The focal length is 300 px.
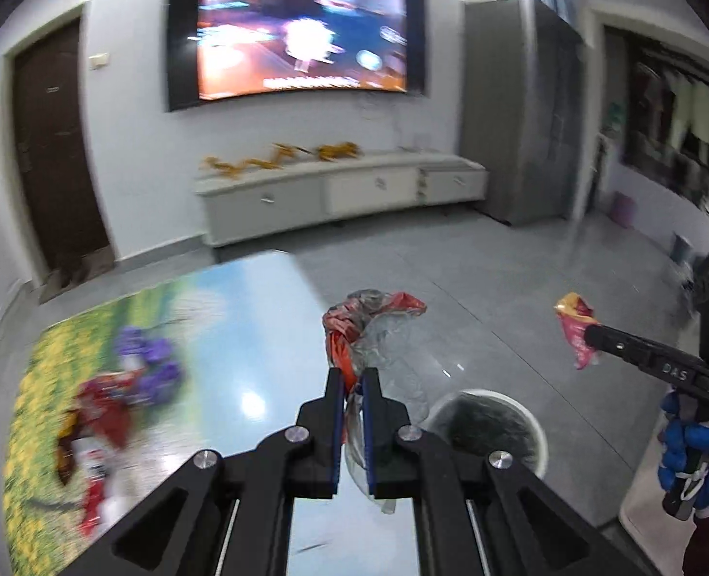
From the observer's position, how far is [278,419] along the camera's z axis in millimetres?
269

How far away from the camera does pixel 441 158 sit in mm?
1780

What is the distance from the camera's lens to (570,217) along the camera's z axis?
2.114 m

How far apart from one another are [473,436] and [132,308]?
675 millimetres

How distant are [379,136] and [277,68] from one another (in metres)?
0.775

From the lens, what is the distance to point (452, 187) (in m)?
1.751

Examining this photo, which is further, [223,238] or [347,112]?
[347,112]

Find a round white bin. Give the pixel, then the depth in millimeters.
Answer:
(493, 432), 471 millimeters

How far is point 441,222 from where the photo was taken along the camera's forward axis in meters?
1.845

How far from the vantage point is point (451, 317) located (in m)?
1.091

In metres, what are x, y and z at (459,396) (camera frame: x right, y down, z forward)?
(0.190, 0.195, 0.487)

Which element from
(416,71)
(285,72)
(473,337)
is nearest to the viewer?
(473,337)

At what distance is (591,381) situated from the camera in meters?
0.785

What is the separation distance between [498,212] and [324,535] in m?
2.126

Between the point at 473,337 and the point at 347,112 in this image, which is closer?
the point at 473,337

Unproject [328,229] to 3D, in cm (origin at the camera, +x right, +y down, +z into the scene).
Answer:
(-15.2, -34.1, 171.1)

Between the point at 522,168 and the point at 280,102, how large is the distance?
153.8cm

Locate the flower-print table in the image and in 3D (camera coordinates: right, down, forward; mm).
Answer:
(212, 311), at (-209, 33, 403)

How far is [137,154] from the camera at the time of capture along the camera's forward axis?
1.106 m
